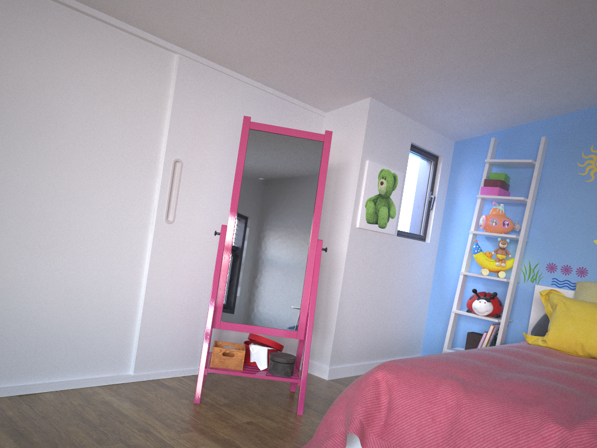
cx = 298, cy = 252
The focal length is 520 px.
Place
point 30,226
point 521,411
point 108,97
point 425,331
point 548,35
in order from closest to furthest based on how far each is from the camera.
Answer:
1. point 521,411
2. point 30,226
3. point 108,97
4. point 548,35
5. point 425,331

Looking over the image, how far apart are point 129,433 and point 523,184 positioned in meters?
3.16

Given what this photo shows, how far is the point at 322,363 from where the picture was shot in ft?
11.1

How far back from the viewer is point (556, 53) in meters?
2.80

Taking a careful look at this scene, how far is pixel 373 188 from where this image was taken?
11.3ft

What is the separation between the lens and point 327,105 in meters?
3.42

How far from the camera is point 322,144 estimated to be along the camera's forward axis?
282cm

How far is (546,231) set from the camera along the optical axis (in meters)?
3.67

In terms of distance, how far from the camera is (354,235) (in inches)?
133

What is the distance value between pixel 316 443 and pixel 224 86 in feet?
6.44

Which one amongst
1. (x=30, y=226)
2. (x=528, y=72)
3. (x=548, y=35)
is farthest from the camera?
(x=528, y=72)

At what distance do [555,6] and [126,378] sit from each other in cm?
275

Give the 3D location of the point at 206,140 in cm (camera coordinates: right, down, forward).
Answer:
(-51, -62, 287)

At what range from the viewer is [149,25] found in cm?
246

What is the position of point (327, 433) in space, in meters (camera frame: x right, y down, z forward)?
(0.12, 0.71, 2.04)

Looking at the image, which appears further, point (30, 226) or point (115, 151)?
point (115, 151)

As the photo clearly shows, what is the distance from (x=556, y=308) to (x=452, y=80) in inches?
58.5

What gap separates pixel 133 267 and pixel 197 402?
0.76m

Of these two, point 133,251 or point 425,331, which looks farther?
point 425,331

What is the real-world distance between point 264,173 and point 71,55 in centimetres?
106

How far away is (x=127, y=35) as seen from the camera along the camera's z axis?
2487 millimetres

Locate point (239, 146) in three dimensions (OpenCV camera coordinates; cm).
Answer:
(-31, -56, 275)

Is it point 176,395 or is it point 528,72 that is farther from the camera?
point 528,72
